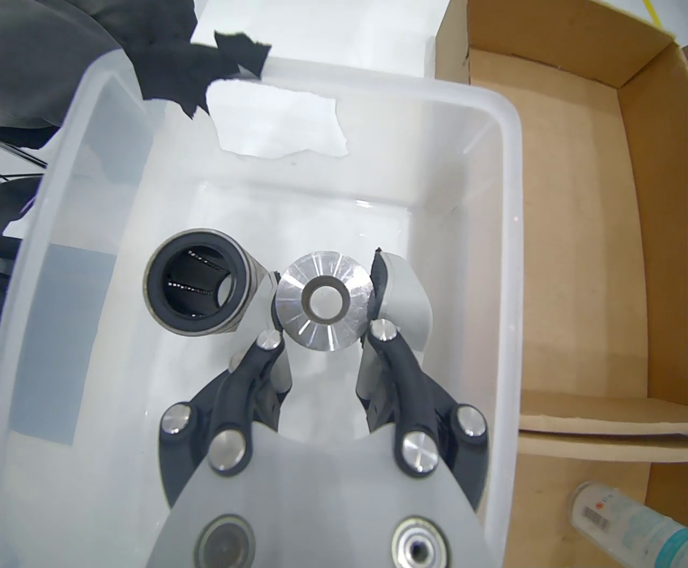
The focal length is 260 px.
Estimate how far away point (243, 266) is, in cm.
12.2
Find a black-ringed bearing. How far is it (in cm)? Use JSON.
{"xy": [195, 282], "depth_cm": 14.5}
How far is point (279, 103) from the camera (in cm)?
12.6
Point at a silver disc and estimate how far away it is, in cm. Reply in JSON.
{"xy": [324, 309], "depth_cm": 11.0}
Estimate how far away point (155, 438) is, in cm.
17.1
